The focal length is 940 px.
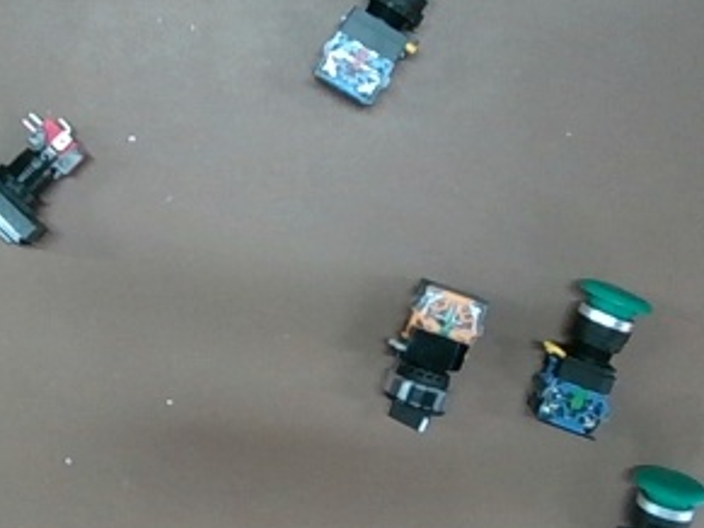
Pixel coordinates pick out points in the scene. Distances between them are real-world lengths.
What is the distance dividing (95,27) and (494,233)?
0.238m

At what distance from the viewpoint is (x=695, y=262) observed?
52.2 centimetres

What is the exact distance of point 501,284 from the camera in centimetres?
51.7

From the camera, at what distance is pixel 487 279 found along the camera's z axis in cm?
51.6

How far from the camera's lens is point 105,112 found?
0.491 metres

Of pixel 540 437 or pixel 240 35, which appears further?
pixel 540 437

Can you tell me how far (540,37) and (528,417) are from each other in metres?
0.204

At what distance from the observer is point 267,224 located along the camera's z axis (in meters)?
0.504

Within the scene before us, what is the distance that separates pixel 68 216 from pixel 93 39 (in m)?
0.094

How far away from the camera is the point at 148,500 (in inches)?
20.48

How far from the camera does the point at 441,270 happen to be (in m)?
0.513

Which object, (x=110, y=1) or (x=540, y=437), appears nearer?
(x=110, y=1)

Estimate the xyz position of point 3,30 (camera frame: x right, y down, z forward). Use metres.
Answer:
(-0.184, -0.124, 0.482)

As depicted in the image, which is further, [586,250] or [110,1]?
[586,250]

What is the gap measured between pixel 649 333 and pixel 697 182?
3.30 inches

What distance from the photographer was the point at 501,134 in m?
0.507

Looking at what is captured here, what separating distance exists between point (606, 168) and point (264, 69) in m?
0.188

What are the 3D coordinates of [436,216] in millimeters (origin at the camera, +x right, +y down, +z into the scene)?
(44, -25, 510)

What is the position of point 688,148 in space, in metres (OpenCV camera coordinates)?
(0.176, -0.060, 0.514)

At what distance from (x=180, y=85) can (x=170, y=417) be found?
18.2 centimetres

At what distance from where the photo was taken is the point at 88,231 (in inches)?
19.61
